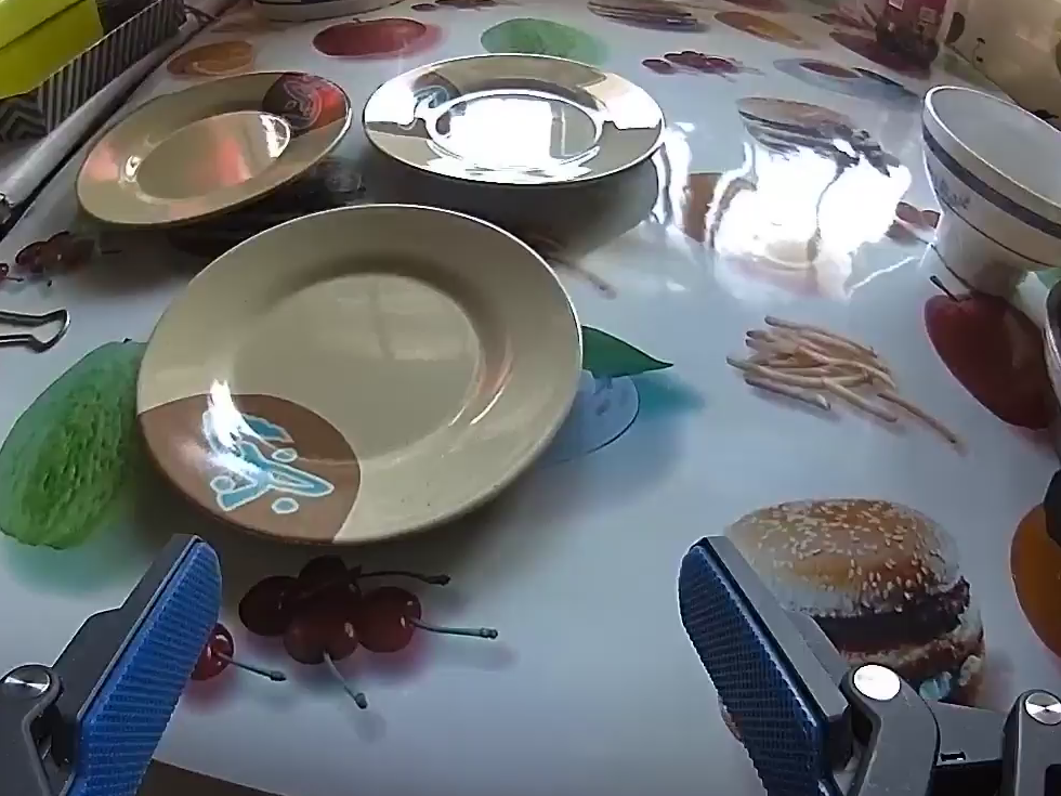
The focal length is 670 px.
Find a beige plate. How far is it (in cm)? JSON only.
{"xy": [361, 369], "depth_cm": 22.2}
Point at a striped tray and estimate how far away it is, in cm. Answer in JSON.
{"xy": [29, 116], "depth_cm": 38.1}
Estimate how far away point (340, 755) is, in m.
0.141
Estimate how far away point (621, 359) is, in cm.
22.3
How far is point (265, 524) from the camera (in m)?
0.172
